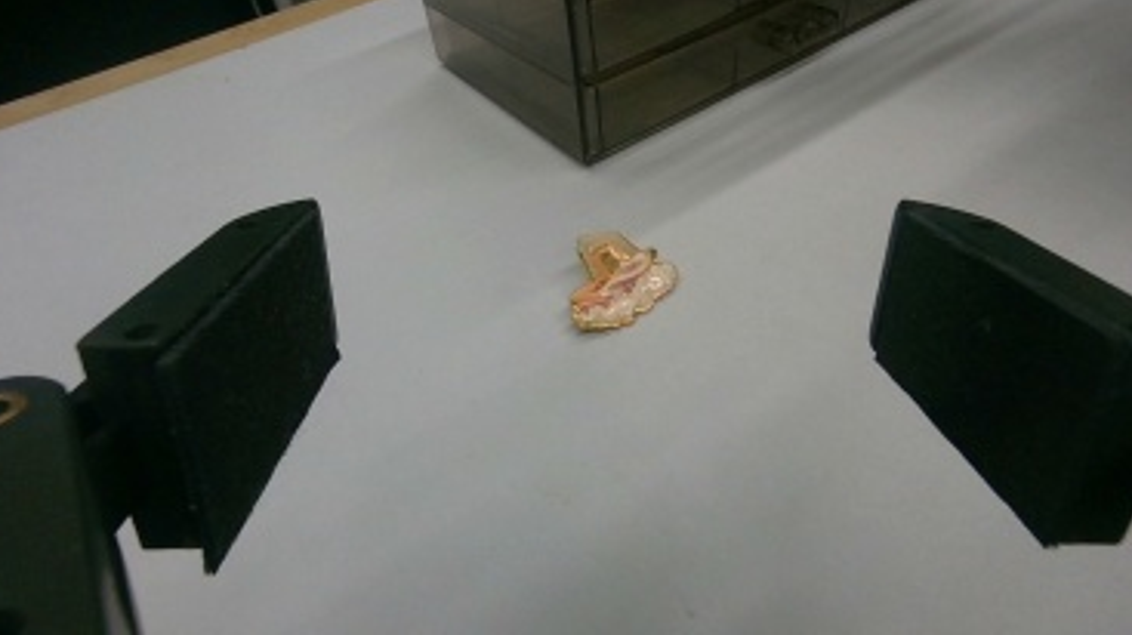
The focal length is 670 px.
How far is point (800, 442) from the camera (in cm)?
17.3
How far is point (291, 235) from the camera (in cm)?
8.5
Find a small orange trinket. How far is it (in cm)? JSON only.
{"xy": [618, 285], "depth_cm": 21.2}
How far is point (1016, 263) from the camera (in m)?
0.077
